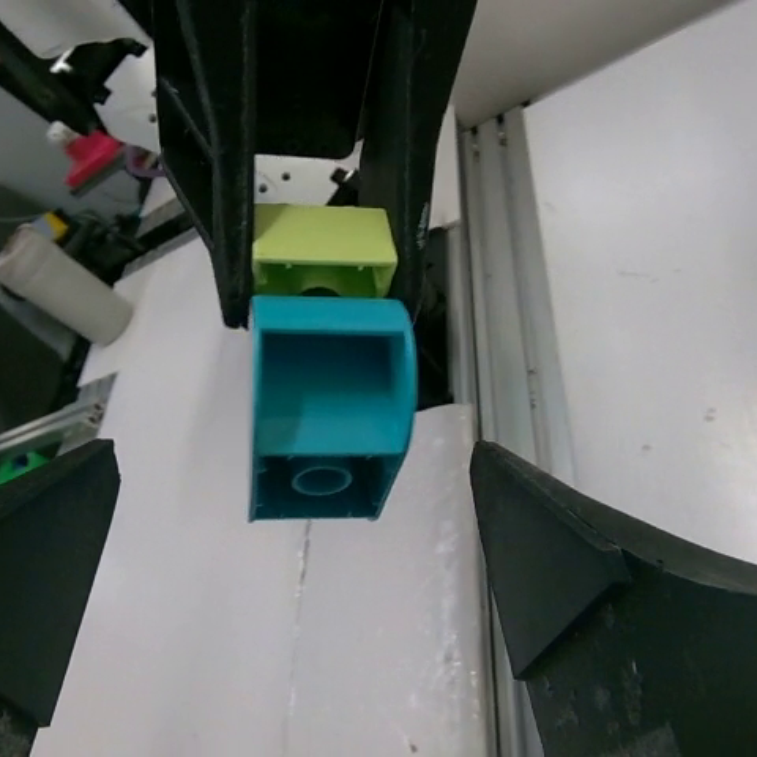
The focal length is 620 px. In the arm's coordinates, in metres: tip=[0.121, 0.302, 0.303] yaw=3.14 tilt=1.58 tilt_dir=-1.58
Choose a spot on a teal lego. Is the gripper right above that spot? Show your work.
Teal lego: at (325, 418)
Where the gripper would land: (610, 697)
Gap right in the picture ≈ 0.022 m, ignoring height (the point only appears left of the landing spot because of the viewpoint)
Gap up in the picture ≈ -0.010 m, ignoring height (the point only appears above the landing spot because of the viewpoint)
Picture right, in the arm's axes = (cos(yaw), sin(yaw)) = (cos(3.14), sin(3.14)) = (-1.000, 0.002)
Picture up, in the arm's axes = (-sin(yaw), cos(yaw)) = (-0.002, -1.000)
Move = gap right × picture right + gap up × picture up = 0.022 × (-1.000, 0.002) + (-0.010) × (-0.002, -1.000) = (-0.022, 0.010) m
Goal = tip + move = (0.121, 0.302) + (-0.022, 0.010) = (0.099, 0.312) m
Distance to move = √((-0.022)² + 0.010²) = 0.024 m
Lined up (within 0.02 m)? 0.024 ≥ 0.02, so no
